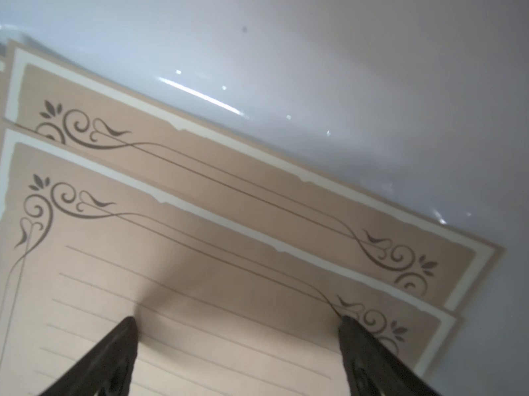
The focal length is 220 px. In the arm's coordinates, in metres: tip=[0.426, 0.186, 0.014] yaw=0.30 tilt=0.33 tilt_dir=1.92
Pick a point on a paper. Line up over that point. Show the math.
Paper: pixel (103, 249)
Where the gripper would land: (238, 326)
Error right in the image ~ -0.053 m
Error up in the image ~ 0.032 m
Image right, in the arm's axes = (cos(yaw), sin(yaw)) = (cos(0.30), sin(0.30)) = (0.955, 0.296)
Image up, in the arm's axes = (-sin(yaw), cos(yaw)) = (-0.296, 0.955)
Move = error right * image right + error up * image up = -0.053 * (0.955, 0.296) + 0.032 * (-0.296, 0.955) = (-0.060, 0.015) m
Goal = tip + move = (0.426, 0.186) + (-0.060, 0.015) = (0.366, 0.201) m
Distance to move = sqrt((-0.060)**2 + 0.015**2) = 0.062 m
Lined up to begin with (within 0.02 m)? 0.062 >= 0.02, so no
